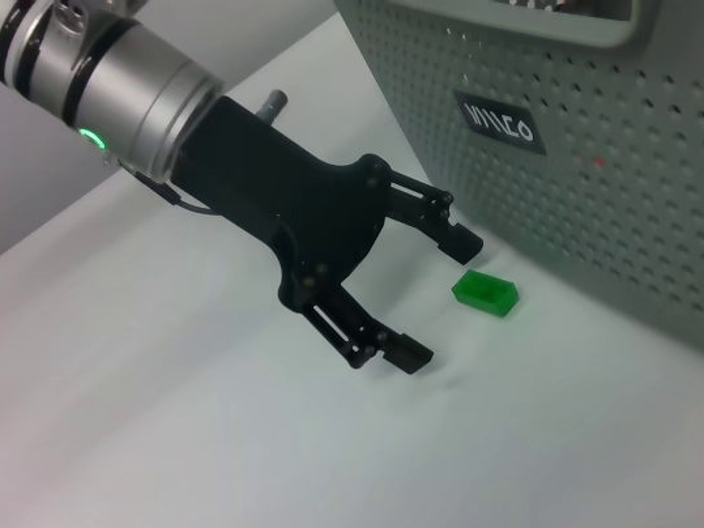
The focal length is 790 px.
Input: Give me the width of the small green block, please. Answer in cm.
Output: 1.8 centimetres
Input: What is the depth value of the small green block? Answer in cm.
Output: 39.4 centimetres
